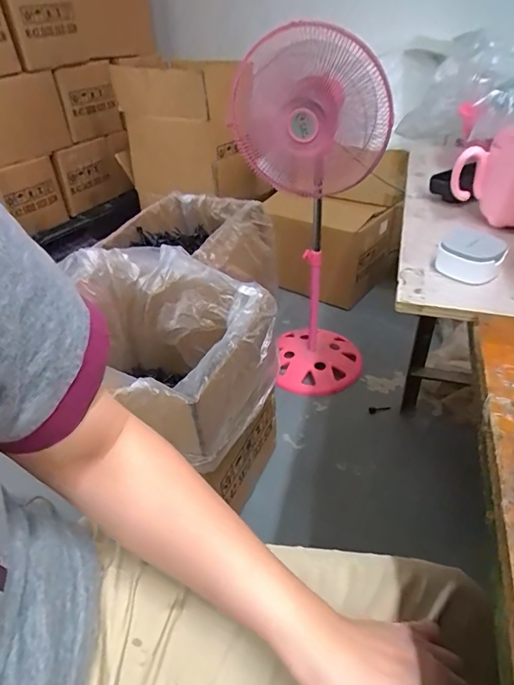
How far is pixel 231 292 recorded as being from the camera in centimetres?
86.8

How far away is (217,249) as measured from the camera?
1.131 meters

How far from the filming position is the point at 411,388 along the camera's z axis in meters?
1.179

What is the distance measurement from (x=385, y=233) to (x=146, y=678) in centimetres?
142.8

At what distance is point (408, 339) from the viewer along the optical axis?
1.575 m

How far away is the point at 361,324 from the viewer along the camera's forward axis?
1.651 m

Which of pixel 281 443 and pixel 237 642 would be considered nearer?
pixel 237 642

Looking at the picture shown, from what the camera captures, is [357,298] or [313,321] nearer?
[313,321]

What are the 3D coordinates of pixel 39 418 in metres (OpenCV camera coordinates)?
(-0.114, 0.040, 0.235)

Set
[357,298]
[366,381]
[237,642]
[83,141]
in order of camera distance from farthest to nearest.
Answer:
[83,141] → [357,298] → [366,381] → [237,642]

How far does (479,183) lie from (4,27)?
6.607 ft

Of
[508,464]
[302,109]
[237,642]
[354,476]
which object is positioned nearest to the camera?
[508,464]

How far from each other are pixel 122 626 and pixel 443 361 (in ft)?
3.562

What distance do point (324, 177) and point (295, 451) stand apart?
0.677 metres

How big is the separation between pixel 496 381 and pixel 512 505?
9.4 centimetres

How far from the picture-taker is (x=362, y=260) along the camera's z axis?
5.043 ft

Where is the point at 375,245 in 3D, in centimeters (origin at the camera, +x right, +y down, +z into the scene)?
(39.7, -32.6, 150.1)

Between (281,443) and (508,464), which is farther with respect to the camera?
(281,443)

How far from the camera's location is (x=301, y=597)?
289 millimetres

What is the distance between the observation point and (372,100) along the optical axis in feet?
2.954

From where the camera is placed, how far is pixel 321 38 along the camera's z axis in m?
0.885

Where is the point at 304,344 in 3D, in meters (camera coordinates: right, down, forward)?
(0.151, 0.008, 1.424)

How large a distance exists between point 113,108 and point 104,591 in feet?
7.658
